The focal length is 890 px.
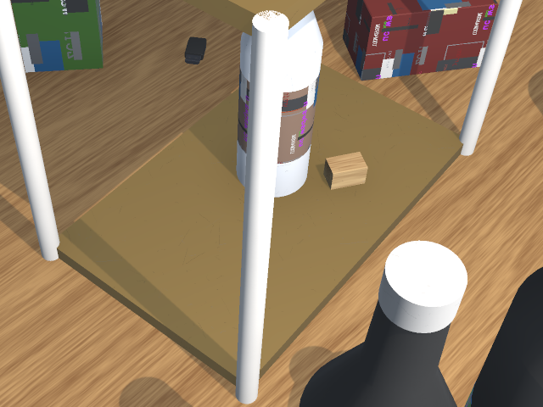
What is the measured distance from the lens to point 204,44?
86.2 centimetres

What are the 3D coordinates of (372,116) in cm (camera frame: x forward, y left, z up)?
(79.9, -9.0, 7.8)

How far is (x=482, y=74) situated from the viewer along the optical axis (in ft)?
2.38

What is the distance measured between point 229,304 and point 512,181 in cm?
28.2

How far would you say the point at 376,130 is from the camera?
0.79 meters

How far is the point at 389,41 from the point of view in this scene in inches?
32.22

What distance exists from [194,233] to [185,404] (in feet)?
0.47

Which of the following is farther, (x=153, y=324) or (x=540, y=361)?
(x=153, y=324)

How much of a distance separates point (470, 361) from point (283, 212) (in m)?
0.19

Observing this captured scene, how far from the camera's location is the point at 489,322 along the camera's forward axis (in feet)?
2.22

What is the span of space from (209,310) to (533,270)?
0.857 feet

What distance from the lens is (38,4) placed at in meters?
0.78

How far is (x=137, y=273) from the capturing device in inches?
26.43

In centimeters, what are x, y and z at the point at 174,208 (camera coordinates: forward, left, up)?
(71.6, 7.9, -0.4)

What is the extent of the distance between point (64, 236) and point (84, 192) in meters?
0.06

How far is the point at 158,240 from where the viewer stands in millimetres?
693

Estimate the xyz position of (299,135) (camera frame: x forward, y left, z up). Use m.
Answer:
(0.684, -0.022, 0.053)

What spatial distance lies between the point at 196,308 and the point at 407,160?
0.23 meters

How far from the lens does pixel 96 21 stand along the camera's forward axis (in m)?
0.80
